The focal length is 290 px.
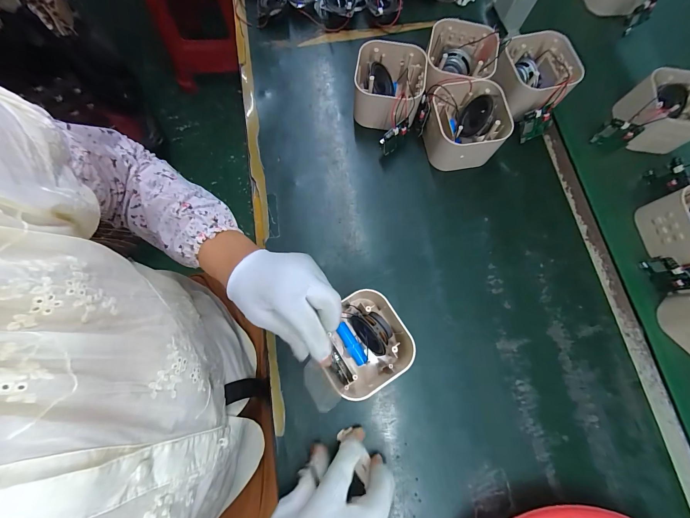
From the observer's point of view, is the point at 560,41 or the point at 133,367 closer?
the point at 133,367

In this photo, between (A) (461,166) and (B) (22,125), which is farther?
(A) (461,166)

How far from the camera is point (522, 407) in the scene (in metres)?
0.322

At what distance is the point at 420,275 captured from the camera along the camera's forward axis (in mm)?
361

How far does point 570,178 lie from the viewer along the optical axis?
396mm

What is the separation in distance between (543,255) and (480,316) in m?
0.113

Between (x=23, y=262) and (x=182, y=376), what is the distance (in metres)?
0.123

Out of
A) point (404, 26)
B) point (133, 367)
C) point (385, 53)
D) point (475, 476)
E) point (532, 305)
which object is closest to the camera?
point (133, 367)

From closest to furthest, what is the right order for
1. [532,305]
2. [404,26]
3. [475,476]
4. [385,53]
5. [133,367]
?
[133,367] → [475,476] → [532,305] → [385,53] → [404,26]

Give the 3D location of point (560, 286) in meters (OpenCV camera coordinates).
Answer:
(0.264, 0.033, 0.356)

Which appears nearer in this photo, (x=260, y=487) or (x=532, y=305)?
(x=532, y=305)

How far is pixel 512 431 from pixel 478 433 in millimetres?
37

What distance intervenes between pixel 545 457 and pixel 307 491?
9.89 inches

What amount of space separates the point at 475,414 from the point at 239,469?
0.997 ft

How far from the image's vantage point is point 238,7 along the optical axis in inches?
18.25

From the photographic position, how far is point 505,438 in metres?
0.313

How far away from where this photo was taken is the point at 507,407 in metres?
0.321

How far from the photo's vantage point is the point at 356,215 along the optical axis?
1.254 ft

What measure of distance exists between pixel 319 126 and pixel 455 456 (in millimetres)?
437

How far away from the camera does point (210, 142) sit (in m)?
1.182

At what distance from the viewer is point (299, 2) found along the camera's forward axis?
1.475 feet

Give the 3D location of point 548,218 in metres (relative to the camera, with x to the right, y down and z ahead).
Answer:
(0.264, -0.053, 0.378)

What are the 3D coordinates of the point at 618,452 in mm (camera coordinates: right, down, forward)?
(291, 205, 311)
